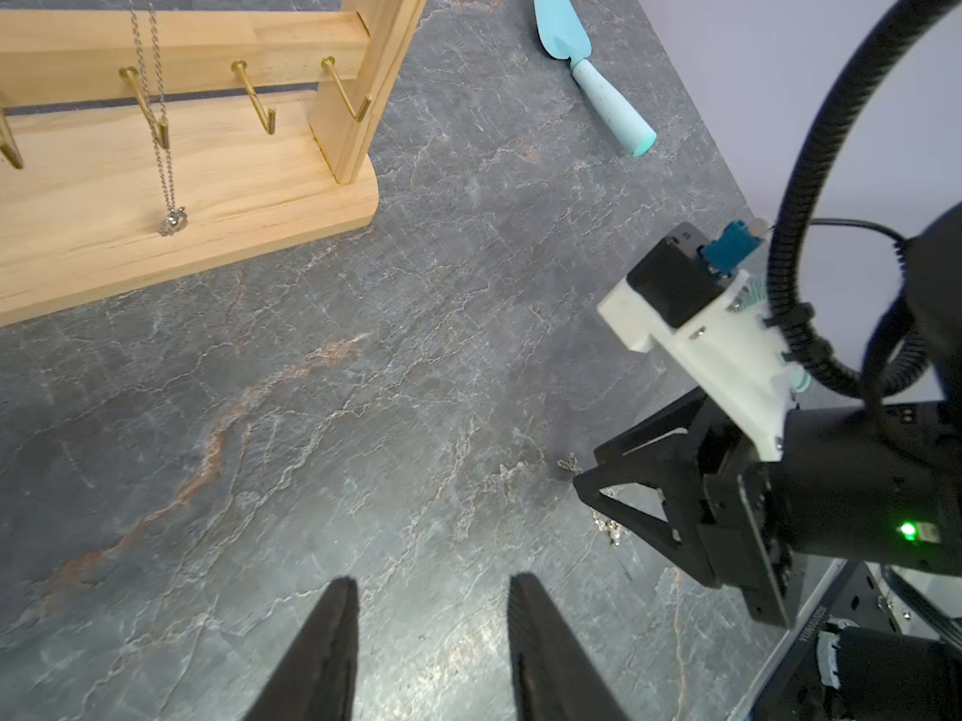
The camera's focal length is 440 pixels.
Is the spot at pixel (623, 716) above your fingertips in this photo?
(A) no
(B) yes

A

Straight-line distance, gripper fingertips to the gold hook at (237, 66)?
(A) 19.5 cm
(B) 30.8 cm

A

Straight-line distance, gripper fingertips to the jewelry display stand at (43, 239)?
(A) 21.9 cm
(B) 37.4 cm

A

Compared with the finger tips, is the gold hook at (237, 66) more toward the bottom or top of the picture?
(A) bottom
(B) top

B

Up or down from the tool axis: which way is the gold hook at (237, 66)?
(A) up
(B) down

A

